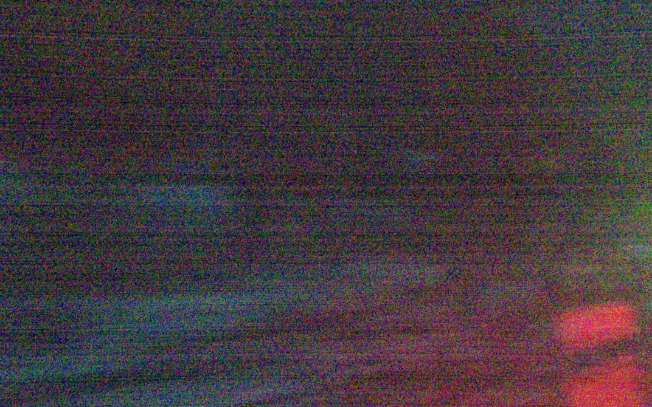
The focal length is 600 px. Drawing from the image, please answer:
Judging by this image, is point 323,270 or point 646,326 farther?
point 646,326

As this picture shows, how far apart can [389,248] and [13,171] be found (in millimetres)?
3562

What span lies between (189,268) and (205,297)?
36 cm

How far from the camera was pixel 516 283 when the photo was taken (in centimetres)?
576

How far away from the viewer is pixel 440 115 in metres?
7.31

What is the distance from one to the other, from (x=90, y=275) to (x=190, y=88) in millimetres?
1573

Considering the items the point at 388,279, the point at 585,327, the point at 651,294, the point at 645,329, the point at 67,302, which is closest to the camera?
the point at 67,302

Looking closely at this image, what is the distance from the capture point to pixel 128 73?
419 cm

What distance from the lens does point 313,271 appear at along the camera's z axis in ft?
15.4

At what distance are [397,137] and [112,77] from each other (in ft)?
17.9

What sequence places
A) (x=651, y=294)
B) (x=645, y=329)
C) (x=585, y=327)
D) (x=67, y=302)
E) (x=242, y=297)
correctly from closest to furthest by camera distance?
(x=67, y=302) → (x=242, y=297) → (x=585, y=327) → (x=645, y=329) → (x=651, y=294)

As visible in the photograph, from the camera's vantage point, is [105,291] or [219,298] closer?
[105,291]

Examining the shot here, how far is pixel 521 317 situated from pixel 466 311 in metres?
0.68

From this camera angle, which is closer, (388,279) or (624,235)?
(388,279)

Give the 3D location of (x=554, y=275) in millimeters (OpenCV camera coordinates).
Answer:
(2362, 718, 6186)

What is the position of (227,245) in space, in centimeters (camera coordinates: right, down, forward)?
(-93, 38, 568)

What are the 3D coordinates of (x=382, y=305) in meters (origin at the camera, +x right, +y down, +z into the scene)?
(0.42, 0.72, 4.38)

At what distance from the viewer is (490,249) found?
6528 millimetres

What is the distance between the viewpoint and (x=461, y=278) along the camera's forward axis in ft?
17.7

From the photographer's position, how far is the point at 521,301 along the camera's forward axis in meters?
5.43

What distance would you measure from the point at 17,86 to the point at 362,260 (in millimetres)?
2713

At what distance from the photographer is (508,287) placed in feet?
18.5

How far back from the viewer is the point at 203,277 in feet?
13.3
